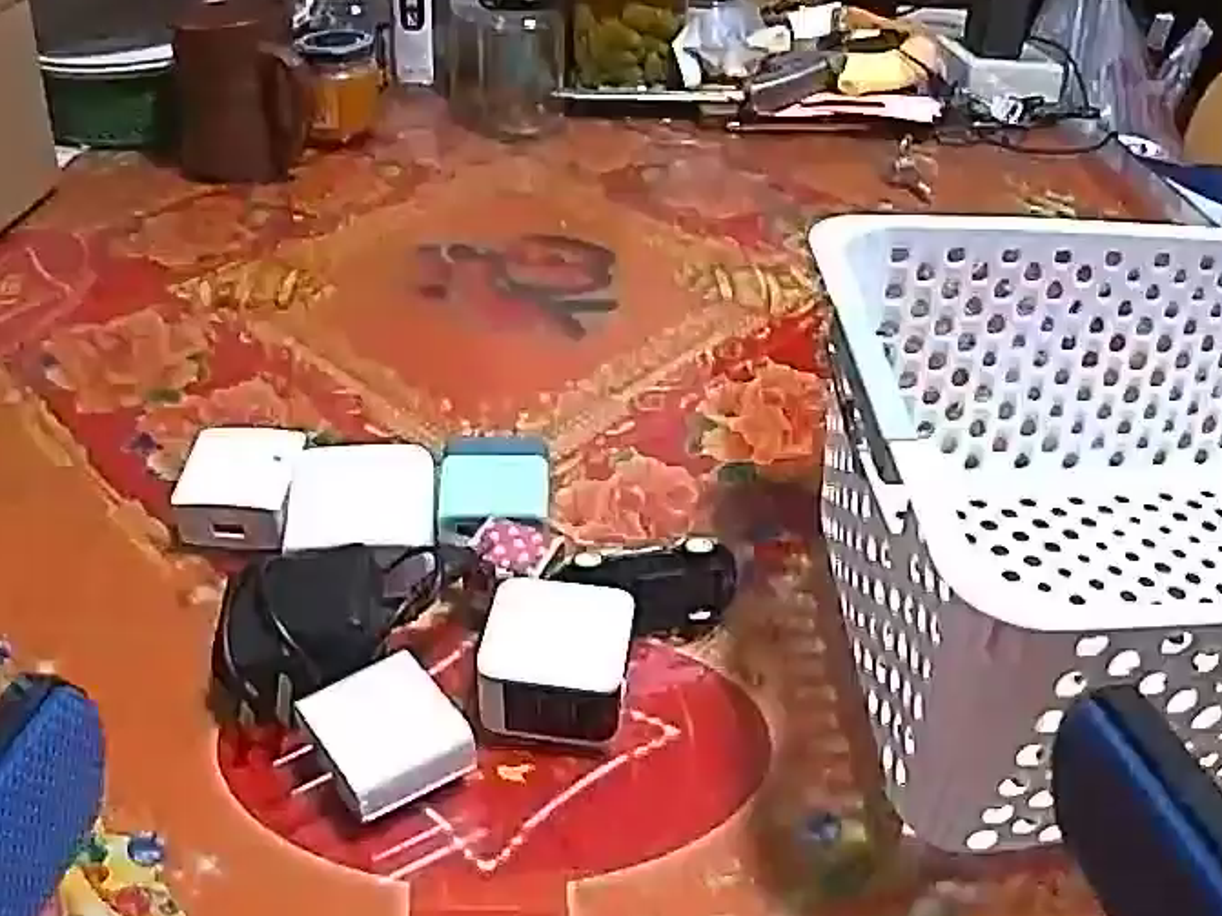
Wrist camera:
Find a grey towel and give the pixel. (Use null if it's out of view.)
null
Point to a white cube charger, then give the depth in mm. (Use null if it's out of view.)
column 550, row 658, 345 mm
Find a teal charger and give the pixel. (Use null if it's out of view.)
column 496, row 485
